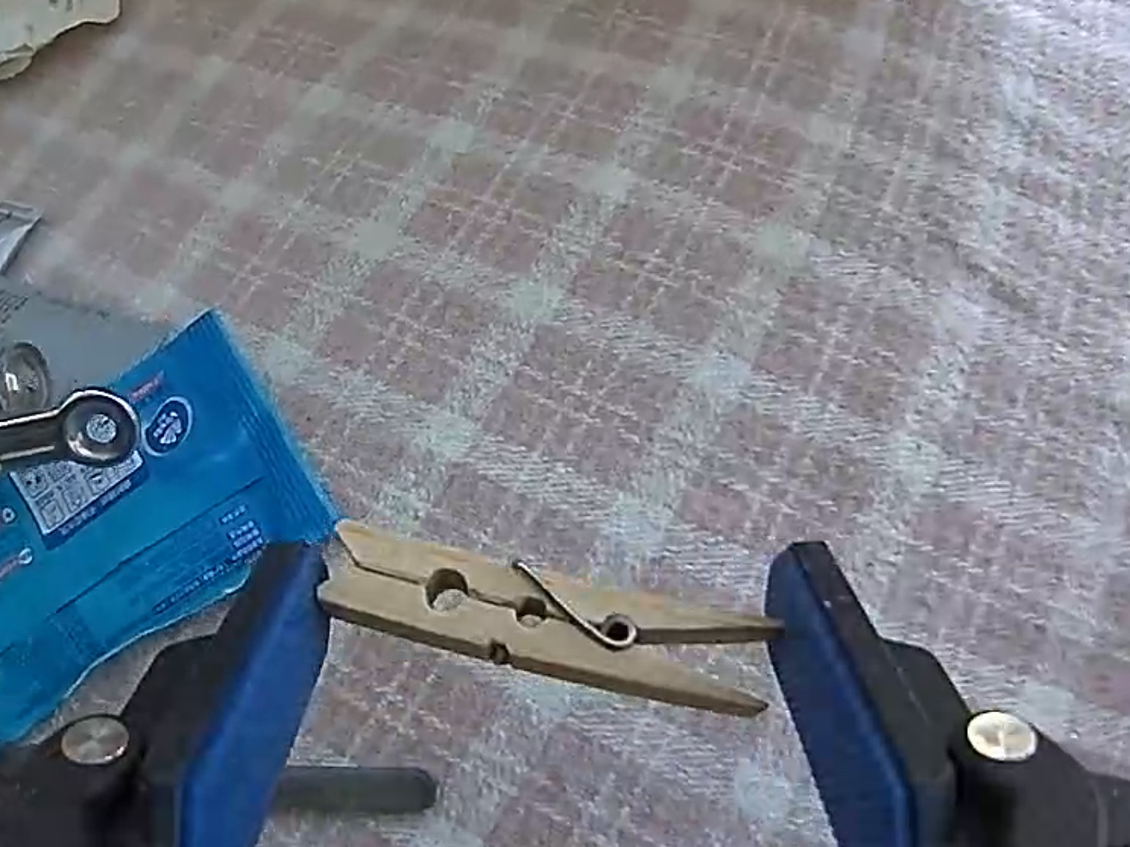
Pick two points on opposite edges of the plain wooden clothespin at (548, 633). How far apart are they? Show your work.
True span: about 1.3 cm
Edges: (539, 674), (562, 574)
Span in the image = sqrt((562 - 539)^2 + (674 - 574)^2) = 103 px
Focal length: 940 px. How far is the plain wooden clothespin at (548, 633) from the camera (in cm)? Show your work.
Distance from the camera = focal length * true span / span in the image = 940 * 1.3 / 103 = 11.9 cm
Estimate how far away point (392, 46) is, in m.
0.282
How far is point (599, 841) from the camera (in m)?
0.161
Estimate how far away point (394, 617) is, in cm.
10.8
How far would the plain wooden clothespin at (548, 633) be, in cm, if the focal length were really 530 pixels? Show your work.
Distance from the camera = focal length * true span / span in the image = 530 * 1.3 / 103 = 6.7 cm
